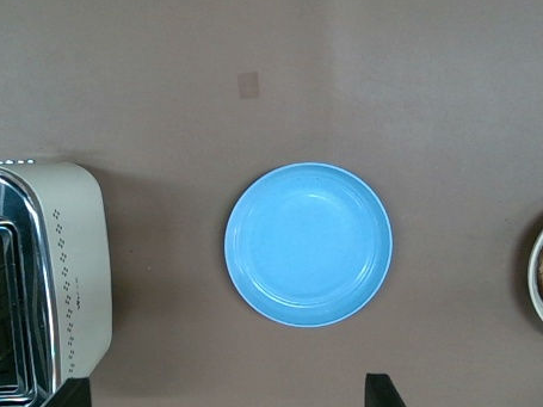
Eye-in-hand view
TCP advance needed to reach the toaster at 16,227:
21.3 centimetres.
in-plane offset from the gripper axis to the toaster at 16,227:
Left: 18.9 centimetres; up: 3.1 centimetres.
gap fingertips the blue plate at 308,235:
40.1 centimetres.
